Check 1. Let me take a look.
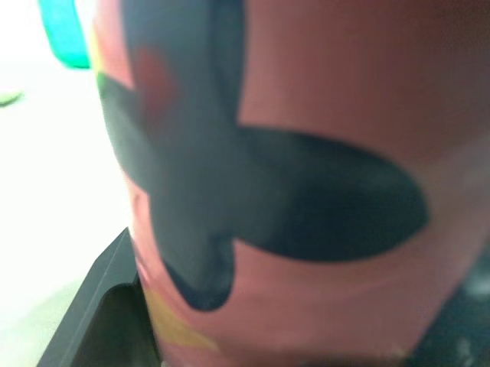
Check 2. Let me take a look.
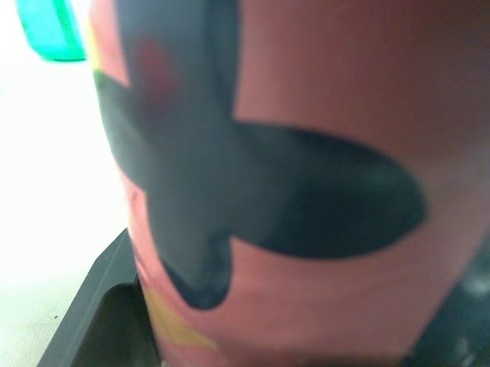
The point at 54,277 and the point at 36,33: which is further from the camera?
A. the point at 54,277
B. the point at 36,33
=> B
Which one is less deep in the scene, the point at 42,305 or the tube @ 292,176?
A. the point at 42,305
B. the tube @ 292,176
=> B
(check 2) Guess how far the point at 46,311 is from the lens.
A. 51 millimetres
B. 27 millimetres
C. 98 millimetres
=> C
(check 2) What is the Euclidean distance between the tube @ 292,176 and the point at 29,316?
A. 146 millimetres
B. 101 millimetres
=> B
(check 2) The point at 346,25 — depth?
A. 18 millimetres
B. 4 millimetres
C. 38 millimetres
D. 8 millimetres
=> C
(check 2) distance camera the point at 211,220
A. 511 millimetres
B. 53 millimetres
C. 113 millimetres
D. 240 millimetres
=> B
